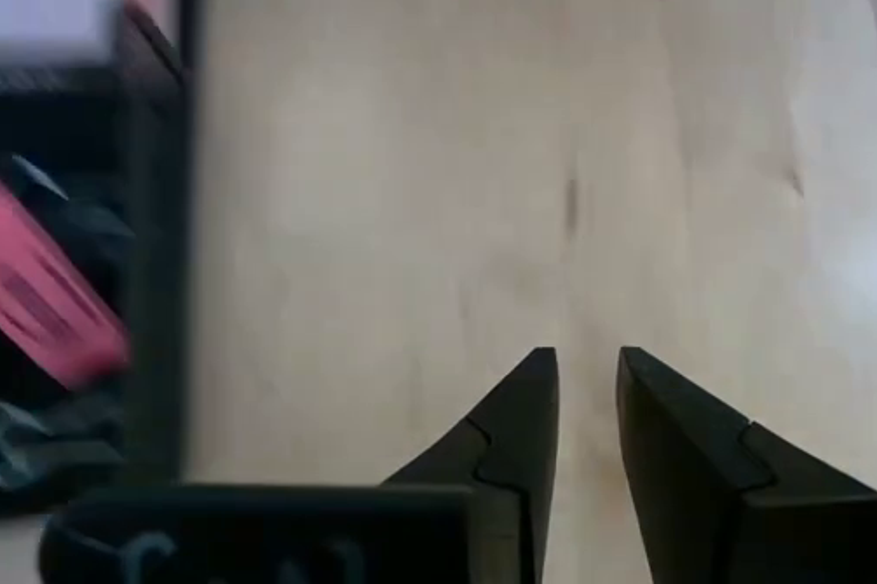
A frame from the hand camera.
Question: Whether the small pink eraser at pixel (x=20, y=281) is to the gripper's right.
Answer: No

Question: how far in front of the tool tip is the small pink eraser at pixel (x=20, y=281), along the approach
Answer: 25 millimetres

